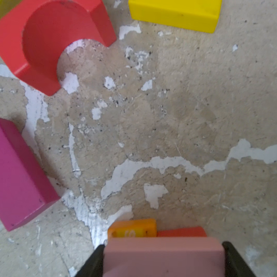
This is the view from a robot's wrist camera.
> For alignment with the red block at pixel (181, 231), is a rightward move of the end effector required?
yes
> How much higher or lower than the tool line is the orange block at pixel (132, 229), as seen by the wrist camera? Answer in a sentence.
Jog 0.2in up.
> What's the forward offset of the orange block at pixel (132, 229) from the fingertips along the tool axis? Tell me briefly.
Looks like 0.5in.
